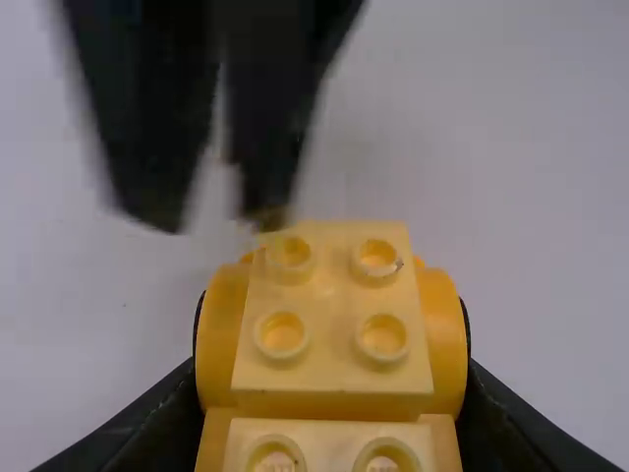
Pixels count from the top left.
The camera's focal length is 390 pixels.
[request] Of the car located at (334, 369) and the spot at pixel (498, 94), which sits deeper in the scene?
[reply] The spot at pixel (498, 94)
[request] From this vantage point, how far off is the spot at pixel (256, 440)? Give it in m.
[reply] 0.061 m
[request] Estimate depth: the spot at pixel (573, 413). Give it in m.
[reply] 0.097 m
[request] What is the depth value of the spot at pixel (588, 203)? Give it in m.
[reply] 0.138 m
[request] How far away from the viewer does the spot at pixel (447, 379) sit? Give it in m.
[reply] 0.075 m
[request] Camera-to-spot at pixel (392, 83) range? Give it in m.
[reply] 0.188 m
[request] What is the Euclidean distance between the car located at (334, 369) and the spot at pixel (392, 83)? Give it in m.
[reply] 0.162 m
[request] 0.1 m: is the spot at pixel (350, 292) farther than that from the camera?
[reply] Nope
